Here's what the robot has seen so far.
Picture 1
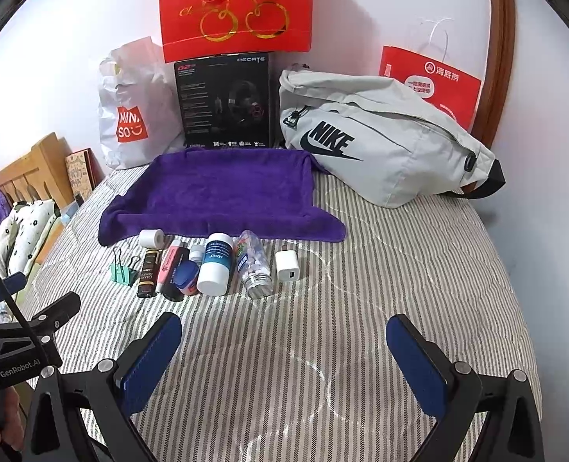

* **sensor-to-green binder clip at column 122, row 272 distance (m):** 0.277
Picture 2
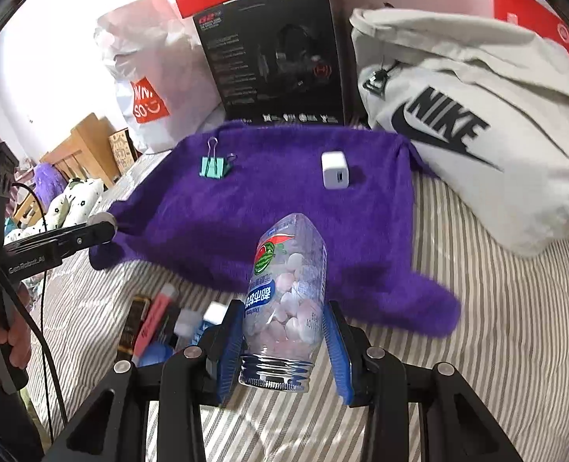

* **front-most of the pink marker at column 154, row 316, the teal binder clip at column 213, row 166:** pink marker
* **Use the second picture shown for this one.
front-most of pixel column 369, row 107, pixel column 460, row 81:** pixel column 460, row 81
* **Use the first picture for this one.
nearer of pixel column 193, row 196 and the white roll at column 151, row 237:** white roll at column 151, row 237
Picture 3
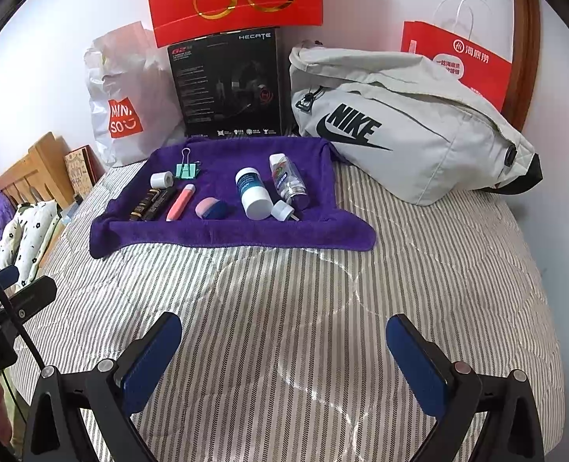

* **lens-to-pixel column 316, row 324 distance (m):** 0.219
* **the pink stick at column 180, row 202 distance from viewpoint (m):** 0.329
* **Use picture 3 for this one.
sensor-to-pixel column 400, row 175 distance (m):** 0.304
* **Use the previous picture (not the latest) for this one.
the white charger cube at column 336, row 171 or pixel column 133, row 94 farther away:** pixel column 133, row 94
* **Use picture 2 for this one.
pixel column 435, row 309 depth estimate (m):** 0.129
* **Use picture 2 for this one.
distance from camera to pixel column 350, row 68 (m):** 0.275
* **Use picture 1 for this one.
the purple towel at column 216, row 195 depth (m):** 0.408
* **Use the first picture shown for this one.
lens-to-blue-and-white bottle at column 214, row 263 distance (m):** 0.269
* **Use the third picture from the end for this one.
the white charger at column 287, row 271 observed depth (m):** 0.278
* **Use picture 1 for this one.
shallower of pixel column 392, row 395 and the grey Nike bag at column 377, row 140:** pixel column 392, row 395
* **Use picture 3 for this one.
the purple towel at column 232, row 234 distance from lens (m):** 0.271
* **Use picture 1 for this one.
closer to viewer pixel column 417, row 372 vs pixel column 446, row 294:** pixel column 417, row 372
